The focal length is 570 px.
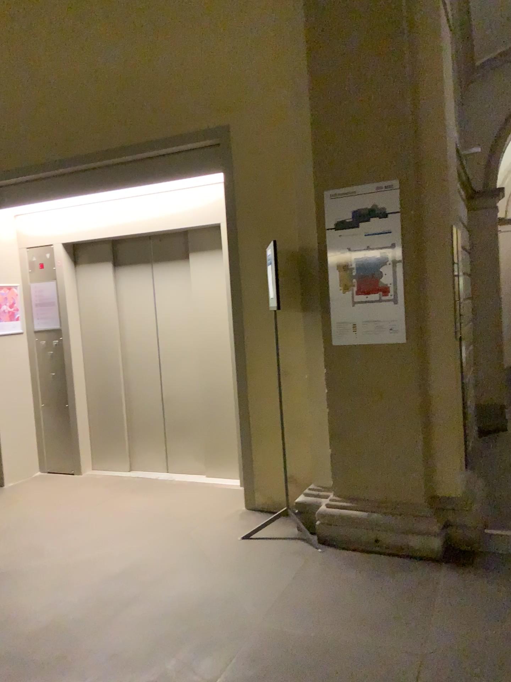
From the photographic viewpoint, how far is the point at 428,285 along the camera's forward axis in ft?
10.7

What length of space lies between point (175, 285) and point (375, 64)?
2.43 metres

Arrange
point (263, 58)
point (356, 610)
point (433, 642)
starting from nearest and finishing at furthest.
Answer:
point (433, 642) < point (356, 610) < point (263, 58)

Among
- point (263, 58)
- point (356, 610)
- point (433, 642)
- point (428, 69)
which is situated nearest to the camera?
point (433, 642)

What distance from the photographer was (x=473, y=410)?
11.5ft

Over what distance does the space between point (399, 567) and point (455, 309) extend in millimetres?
1532

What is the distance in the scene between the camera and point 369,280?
3.24m

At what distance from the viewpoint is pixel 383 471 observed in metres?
3.31

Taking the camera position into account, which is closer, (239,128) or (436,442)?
(436,442)

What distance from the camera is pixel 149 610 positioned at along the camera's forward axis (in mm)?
2732

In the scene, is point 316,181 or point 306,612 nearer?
point 306,612

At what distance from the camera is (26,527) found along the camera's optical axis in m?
3.89

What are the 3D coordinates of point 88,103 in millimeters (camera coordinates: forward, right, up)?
(4363, -1285, 1771)

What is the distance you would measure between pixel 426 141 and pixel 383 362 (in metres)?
1.28

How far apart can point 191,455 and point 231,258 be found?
1871 millimetres

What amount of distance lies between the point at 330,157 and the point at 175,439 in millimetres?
2800

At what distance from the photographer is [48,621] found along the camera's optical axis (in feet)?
8.85

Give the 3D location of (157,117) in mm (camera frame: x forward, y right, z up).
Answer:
(4129, -711, 1578)

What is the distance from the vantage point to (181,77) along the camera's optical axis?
402cm

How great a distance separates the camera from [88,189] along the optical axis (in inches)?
177

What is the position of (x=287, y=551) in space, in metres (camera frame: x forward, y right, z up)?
(3.27, 0.19, -1.26)

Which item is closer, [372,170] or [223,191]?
[372,170]

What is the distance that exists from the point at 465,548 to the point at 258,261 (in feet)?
7.06
